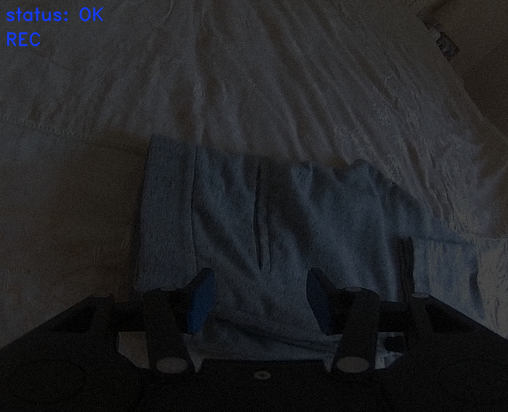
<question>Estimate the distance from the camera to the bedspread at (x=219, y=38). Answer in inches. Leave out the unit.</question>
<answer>16.0</answer>
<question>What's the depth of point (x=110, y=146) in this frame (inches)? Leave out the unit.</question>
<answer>10.0</answer>
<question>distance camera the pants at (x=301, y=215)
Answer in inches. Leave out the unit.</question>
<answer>11.4</answer>
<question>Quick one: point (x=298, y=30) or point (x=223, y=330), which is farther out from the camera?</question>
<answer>point (x=298, y=30)</answer>
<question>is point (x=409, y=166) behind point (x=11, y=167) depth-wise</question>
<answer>yes</answer>
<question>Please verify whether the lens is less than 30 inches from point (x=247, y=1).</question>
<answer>yes</answer>
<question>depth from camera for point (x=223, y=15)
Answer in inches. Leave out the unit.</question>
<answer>17.6</answer>
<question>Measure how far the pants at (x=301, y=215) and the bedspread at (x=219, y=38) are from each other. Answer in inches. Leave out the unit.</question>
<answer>11.9</answer>
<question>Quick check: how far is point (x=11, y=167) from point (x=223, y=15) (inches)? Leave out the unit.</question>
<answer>16.4</answer>
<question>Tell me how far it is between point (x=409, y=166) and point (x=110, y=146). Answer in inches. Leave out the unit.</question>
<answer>20.1</answer>
